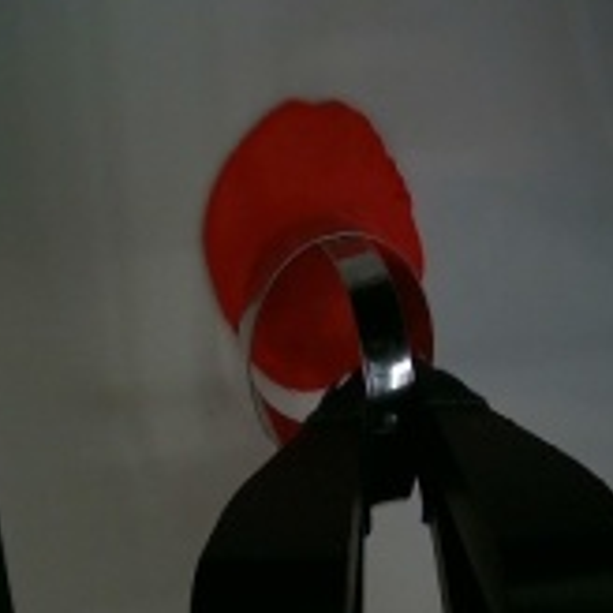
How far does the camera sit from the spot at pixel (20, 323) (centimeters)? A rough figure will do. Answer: About 21 centimeters from the camera.
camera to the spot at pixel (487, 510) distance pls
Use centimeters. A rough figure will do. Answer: It's 8 centimeters away.
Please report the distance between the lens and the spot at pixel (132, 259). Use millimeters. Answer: The depth is 212 millimeters.
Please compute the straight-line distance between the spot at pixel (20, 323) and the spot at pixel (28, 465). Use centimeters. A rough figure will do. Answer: It comes to 4 centimeters.
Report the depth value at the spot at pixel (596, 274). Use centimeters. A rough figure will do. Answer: It's 22 centimeters away.
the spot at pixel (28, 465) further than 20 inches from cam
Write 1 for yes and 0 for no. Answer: 0
